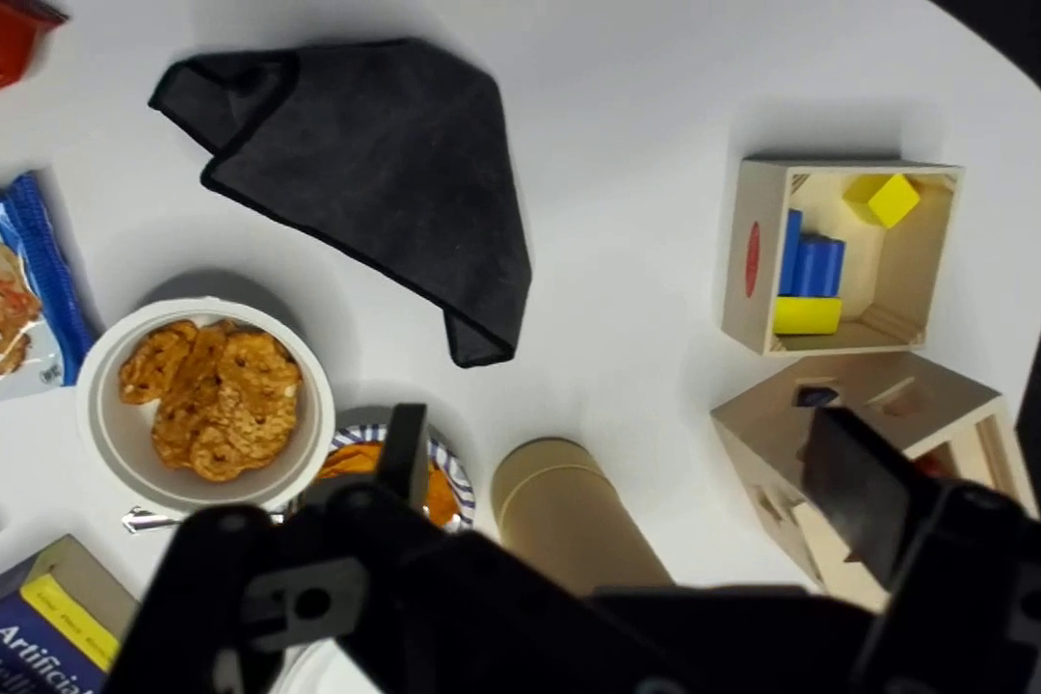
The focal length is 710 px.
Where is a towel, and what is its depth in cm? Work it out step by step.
Pixel: (378, 173)
Endpoints: (236, 52), (529, 260)
Size in the image = √((529 − 236)² + (260 − 52)²) = 359 px
Actual size ≈ 22.6 cm
Depth = focal length × actual size / size in the image = 710 × 22.6 / 359 = 44.7 cm
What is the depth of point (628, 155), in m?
0.498
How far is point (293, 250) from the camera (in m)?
0.479
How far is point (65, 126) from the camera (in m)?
0.434
